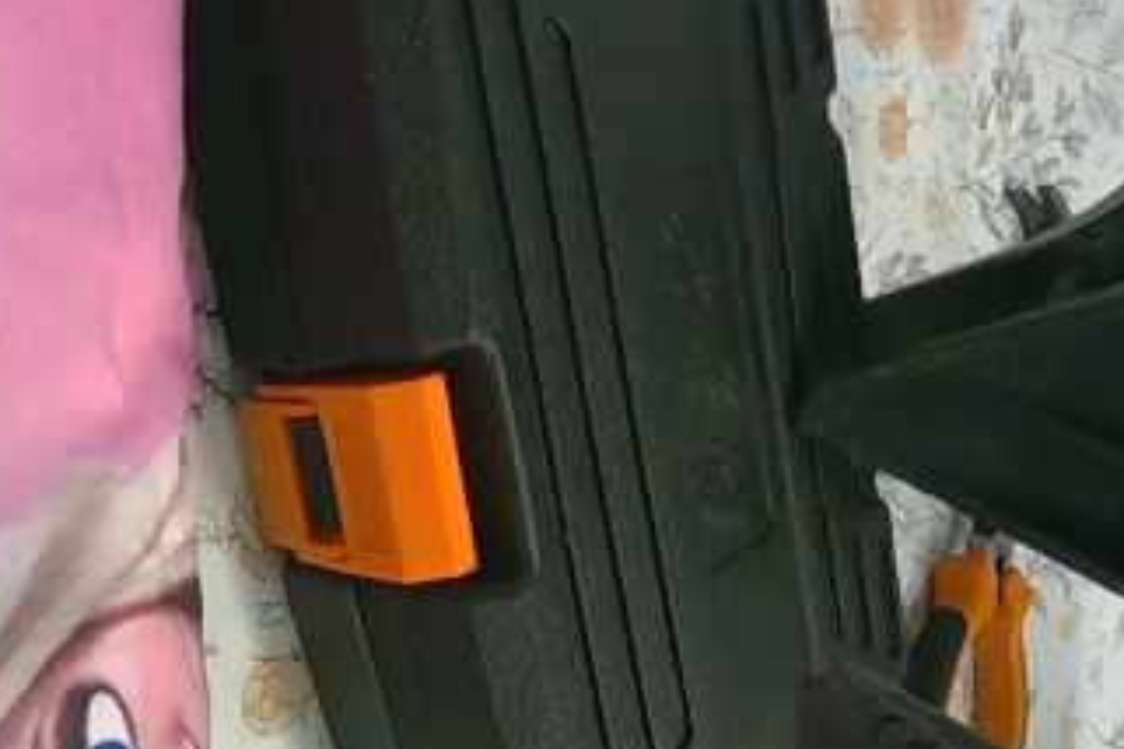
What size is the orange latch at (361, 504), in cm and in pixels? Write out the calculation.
Actual size ≈ 3.7 cm
Edge pixels: (344, 382), (372, 579)
Apparent size = sqrt((372 - 344)^2 + (579 - 382)^2) = 199 px
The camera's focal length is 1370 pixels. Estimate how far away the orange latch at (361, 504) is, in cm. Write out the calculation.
Distance from the camera = focal length * actual size / apparent size = 1370 * 3.7 / 199 = 25.5 cm
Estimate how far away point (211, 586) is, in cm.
27.7
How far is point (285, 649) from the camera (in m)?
0.290
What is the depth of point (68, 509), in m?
0.221
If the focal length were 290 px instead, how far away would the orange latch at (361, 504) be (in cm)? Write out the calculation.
Distance from the camera = focal length * actual size / apparent size = 290 * 3.7 / 199 = 5.4 cm
